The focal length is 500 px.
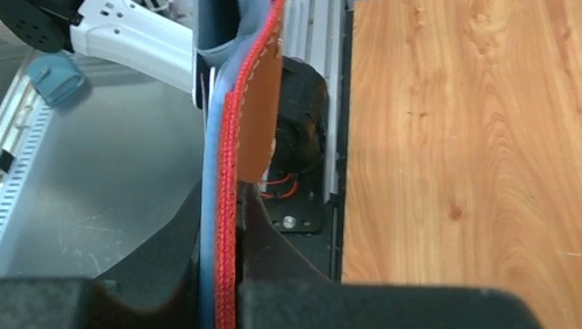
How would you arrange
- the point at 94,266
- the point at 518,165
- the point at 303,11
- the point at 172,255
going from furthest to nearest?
the point at 303,11, the point at 94,266, the point at 518,165, the point at 172,255

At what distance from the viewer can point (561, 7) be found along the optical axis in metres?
0.638

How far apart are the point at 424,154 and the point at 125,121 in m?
0.429

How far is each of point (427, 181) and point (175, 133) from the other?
0.343 m

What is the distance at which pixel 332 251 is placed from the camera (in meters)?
0.552

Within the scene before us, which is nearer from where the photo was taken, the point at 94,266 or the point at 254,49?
the point at 254,49

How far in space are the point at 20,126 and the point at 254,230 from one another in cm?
81.3

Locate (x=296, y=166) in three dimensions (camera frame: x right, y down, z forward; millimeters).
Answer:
(5, 2, 575)

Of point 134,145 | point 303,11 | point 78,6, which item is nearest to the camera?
point 78,6

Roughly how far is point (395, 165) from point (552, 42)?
0.246m

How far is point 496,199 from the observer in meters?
0.536

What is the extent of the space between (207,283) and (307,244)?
48.2 centimetres

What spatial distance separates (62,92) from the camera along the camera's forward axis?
2.551 ft

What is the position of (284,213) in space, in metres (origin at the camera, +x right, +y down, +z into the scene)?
(-0.009, 0.055, 0.578)

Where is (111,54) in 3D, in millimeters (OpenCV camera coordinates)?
(-180, -110, 480)

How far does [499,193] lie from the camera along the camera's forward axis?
538 millimetres

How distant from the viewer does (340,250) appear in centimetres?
55.7

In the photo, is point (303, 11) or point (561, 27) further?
point (303, 11)

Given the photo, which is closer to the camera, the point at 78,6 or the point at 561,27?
the point at 78,6

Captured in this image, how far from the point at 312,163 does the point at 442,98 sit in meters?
0.179

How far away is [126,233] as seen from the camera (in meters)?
0.629

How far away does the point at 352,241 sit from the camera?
1.809ft

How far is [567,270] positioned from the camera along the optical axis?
0.487 meters
